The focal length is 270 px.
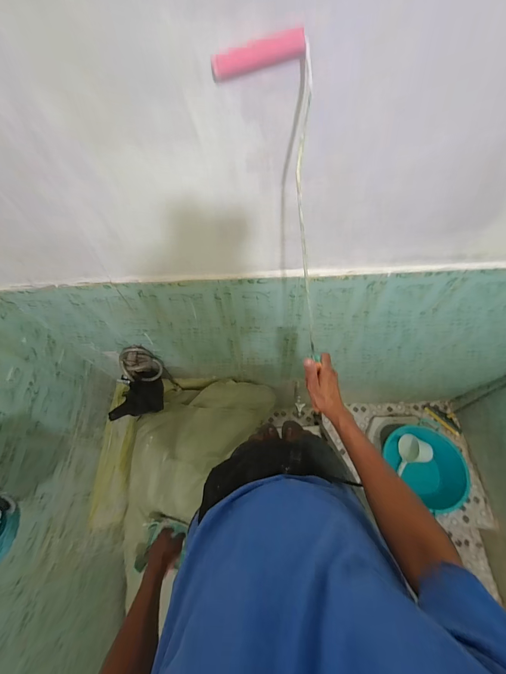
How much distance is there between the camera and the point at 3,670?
2.321 feet

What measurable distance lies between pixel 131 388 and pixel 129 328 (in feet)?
0.940

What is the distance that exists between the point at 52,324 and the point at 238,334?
0.609 metres

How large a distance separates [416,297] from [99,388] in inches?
49.98

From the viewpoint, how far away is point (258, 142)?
415mm

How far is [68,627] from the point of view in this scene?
3.037ft

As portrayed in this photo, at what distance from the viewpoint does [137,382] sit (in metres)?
1.064

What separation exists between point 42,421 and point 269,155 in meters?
1.004

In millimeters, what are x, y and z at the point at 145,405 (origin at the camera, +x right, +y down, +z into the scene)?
(-440, 283, 1101)

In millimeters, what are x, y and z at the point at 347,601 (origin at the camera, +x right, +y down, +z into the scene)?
(90, 252, 255)

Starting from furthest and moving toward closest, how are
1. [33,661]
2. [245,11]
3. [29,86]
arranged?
[33,661] > [29,86] > [245,11]

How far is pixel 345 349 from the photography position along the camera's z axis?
1.020 m

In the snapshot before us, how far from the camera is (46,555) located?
0.866 m

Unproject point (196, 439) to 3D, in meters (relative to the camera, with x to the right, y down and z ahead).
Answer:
(-0.281, 0.508, 1.332)

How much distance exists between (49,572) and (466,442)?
6.719ft

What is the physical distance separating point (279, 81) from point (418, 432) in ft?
5.523

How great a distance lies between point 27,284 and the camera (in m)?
0.701

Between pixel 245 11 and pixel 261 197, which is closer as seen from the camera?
pixel 245 11

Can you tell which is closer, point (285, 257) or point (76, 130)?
point (76, 130)

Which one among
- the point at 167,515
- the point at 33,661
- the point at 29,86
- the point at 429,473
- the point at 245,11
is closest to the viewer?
the point at 245,11

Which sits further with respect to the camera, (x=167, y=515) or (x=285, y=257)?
(x=167, y=515)

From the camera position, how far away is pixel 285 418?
1841mm

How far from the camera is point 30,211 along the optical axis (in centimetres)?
52.6
